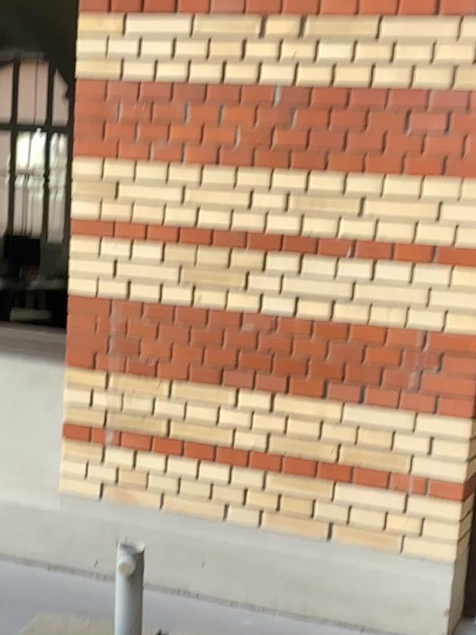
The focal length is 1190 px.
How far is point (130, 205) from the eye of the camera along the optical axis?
14.4 feet

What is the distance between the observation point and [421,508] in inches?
159

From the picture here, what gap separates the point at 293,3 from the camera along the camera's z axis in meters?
4.13

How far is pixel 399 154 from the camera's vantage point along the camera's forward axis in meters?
4.02

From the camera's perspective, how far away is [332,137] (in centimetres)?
410

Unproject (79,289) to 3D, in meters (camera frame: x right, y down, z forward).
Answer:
(-0.59, -0.10, 4.49)

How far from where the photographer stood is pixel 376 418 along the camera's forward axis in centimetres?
407

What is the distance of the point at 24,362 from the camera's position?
190 inches

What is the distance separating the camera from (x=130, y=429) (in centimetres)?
445

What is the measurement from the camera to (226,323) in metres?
4.28
